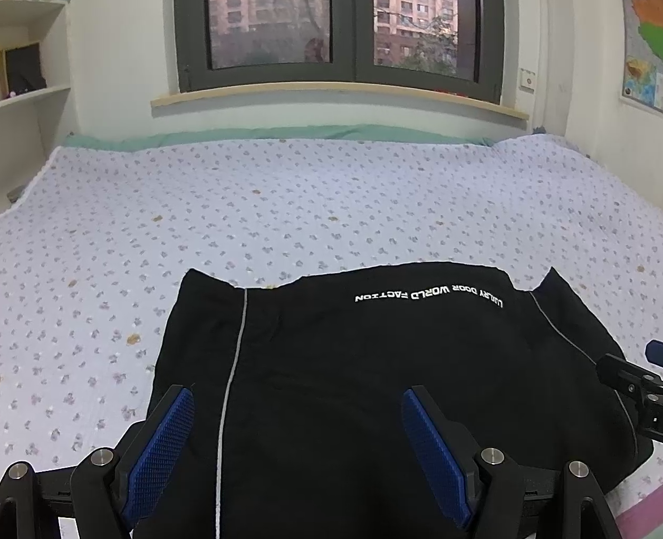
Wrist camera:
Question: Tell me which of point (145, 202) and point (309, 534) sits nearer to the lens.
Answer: point (309, 534)

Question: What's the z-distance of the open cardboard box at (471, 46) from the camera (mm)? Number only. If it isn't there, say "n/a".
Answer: n/a

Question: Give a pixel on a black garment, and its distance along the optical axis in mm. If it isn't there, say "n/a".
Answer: (361, 389), 221 mm

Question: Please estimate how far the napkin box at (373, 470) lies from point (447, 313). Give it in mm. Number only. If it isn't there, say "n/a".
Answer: n/a

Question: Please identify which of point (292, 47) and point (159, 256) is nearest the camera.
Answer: point (159, 256)

